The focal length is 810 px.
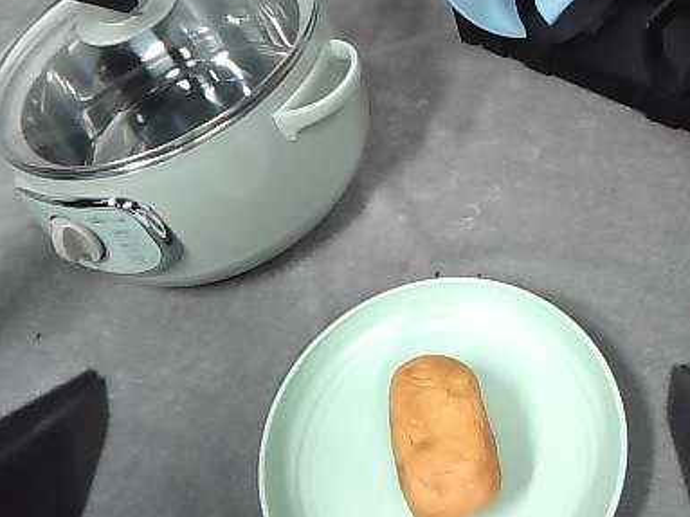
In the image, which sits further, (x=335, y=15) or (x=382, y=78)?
(x=335, y=15)

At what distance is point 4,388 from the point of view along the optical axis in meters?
0.596

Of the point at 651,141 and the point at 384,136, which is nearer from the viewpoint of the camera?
the point at 651,141

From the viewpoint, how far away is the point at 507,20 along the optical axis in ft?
1.991

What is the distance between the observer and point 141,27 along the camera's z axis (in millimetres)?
514

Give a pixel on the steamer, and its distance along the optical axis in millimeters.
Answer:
(202, 155), 479 millimeters

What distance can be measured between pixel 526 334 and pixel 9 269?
421mm

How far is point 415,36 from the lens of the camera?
691 mm

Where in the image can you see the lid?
[159,47]

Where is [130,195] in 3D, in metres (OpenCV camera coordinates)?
(-0.127, -0.038, 0.491)

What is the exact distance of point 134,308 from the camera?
23.73 inches

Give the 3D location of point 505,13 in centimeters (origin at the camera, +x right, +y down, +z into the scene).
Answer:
(12.3, -18.8, 60.9)

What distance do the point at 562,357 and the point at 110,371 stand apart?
305 mm

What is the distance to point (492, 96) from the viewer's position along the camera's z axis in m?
0.619

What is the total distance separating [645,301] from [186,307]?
1.016ft

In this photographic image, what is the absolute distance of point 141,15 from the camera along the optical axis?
0.515 meters

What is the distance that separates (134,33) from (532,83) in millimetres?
294

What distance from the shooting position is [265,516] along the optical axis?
1.472 feet

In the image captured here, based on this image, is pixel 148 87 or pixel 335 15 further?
pixel 335 15
